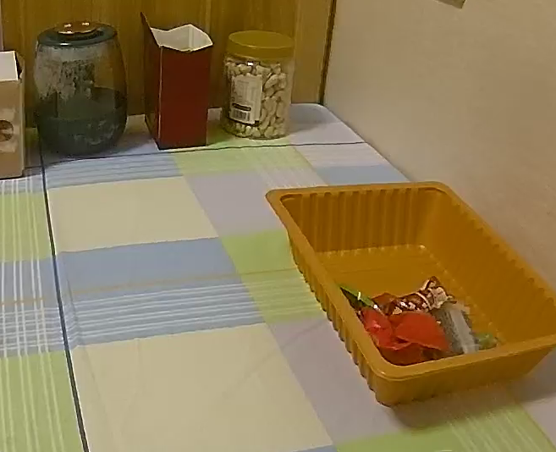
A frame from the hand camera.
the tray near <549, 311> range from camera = 53.3 cm
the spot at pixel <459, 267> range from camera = 65.0 cm
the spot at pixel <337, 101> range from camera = 102.8 cm
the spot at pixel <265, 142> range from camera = 90.8 cm
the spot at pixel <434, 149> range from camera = 80.1 cm
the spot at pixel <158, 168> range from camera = 80.9 cm
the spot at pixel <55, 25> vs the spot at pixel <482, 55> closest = the spot at pixel <482, 55>
